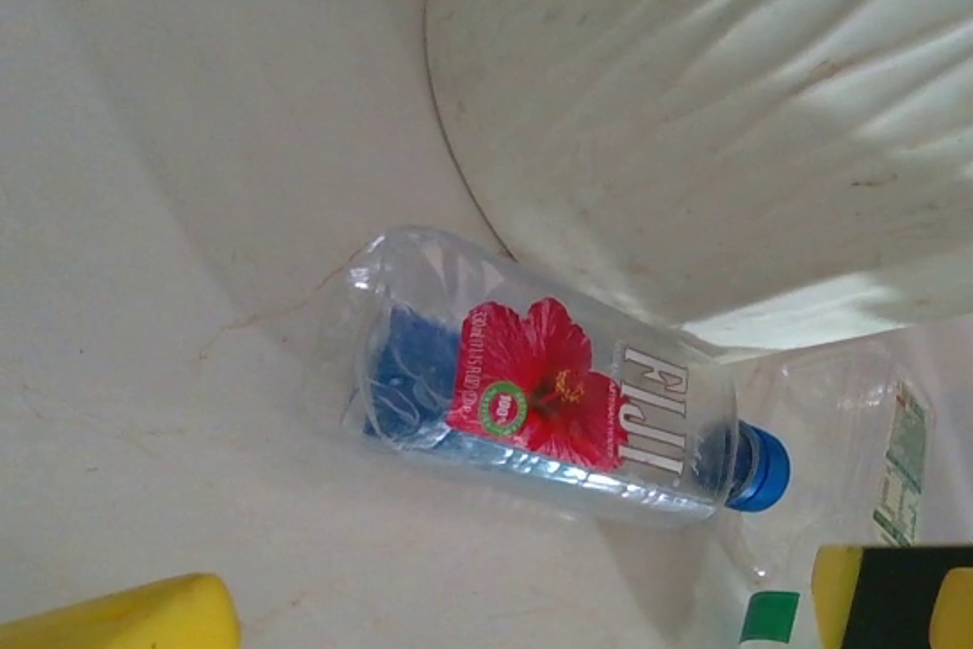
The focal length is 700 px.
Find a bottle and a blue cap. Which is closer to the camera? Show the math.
Bottle: at (489, 368), depth ≈ 16.8 cm
Blue cap: at (761, 469), depth ≈ 23.9 cm
Compare the depths: 16.8 < 23.9
Answer: bottle
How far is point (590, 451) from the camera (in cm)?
17.9
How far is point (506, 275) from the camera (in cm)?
18.2
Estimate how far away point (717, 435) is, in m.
0.208
